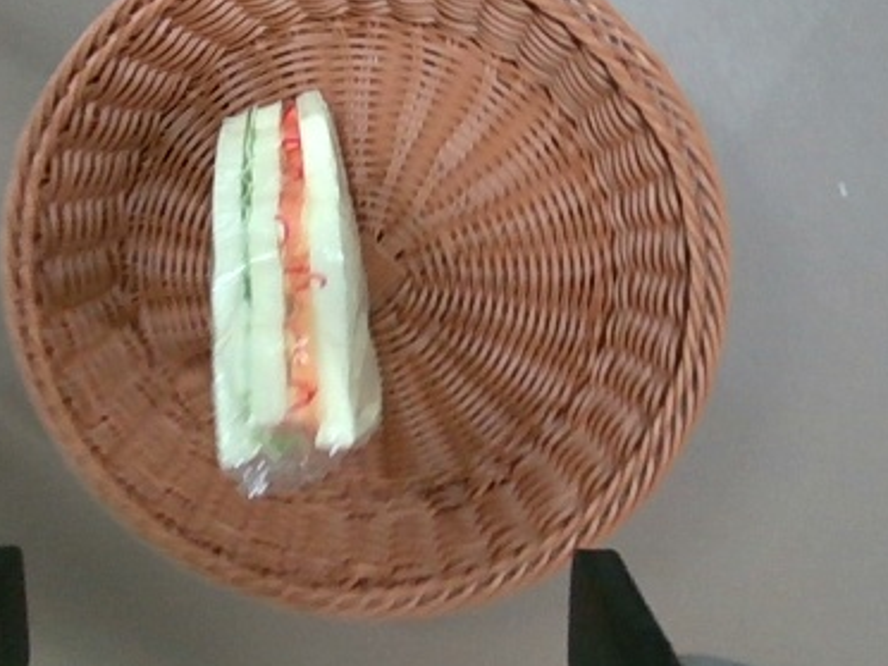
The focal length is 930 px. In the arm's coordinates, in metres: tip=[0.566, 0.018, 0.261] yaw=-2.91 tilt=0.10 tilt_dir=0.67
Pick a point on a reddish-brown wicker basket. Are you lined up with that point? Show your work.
Reddish-brown wicker basket: pixel (535, 180)
Where the gripper would land: (391, 268)
Error right in the image ≈ 0.061 m
Error up in the image ≈ 0.038 m
Image right, in the arm's axes = (cos(yaw), sin(yaw)) = (cos(-2.91), sin(-2.91)) = (-0.973, -0.230)
Image up, in the arm's axes = (-sin(yaw), cos(yaw)) = (0.230, -0.973)
Move = error right × image right + error up × image up = 0.061 × (-0.973, -0.230) + 0.038 × (0.230, -0.973) = (-0.051, -0.051) m
Goal = tip + move = (0.566, 0.018) + (-0.051, -0.051) = (0.515, -0.033) m
Length of the move = √((-0.051)² + (-0.051)²) = 0.072 m
Lined up (within 0.02 m)? 0.072 ≥ 0.02, so no
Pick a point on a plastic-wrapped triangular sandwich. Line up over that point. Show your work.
Plastic-wrapped triangular sandwich: pixel (297, 366)
Where the gripper would land: (391, 268)
Error right in the image ≈ -0.027 m
Error up in the image ≈ -0.015 m
Image right, in the arm's axes = (cos(yaw), sin(yaw)) = (cos(-2.91), sin(-2.91)) = (-0.973, -0.230)
Image up, in the arm's axes = (-sin(yaw), cos(yaw)) = (0.230, -0.973)
Move = error right × image right + error up × image up = -0.027 × (-0.973, -0.230) + (-0.015) × (0.230, -0.973) = (0.023, 0.021) m
Goal = tip + move = (0.566, 0.018) + (0.023, 0.021) = (0.589, 0.039) m
Length of the move = √(0.023² + 0.021²) = 0.031 m
Lined up before the move (within 0.02 m)? 0.031 ≥ 0.02, so no
